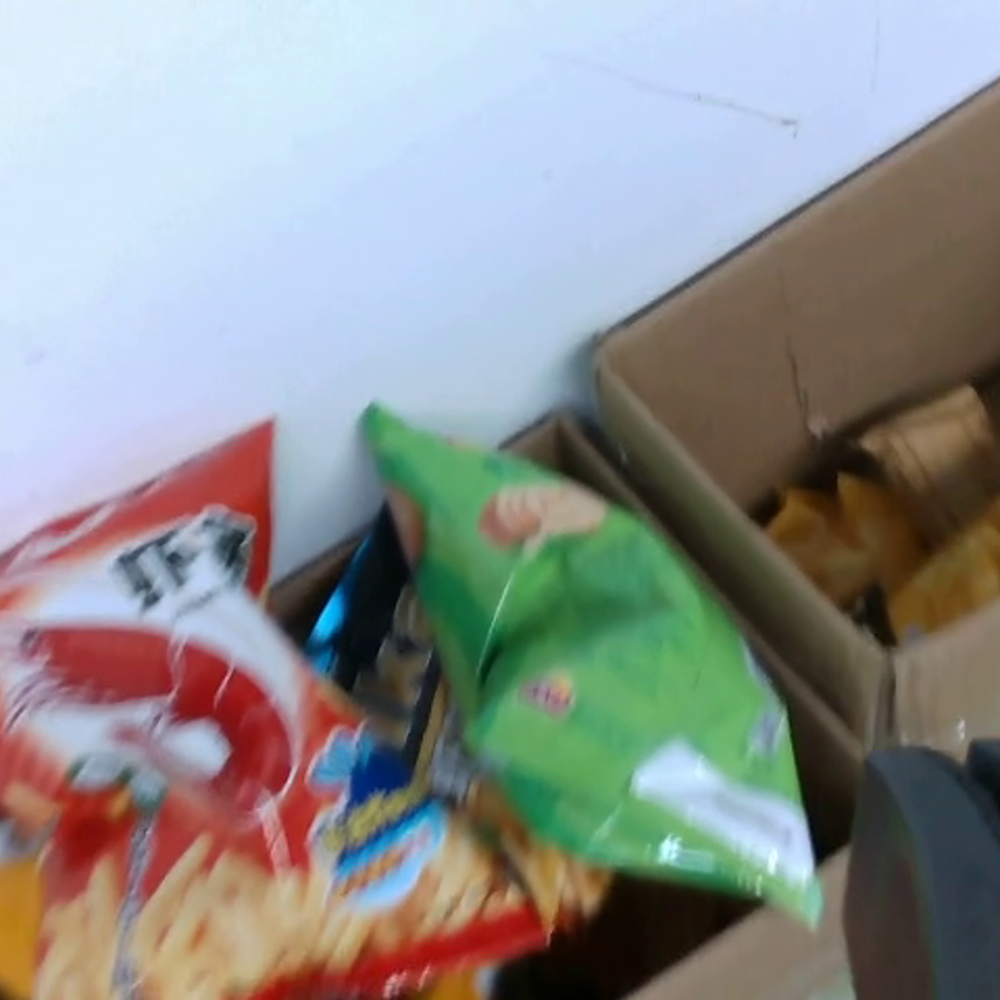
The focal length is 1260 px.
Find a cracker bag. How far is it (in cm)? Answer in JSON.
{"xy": [623, 717], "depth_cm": 39.5}
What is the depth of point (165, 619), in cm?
40.1
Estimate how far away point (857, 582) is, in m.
0.59
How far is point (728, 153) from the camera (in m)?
0.47
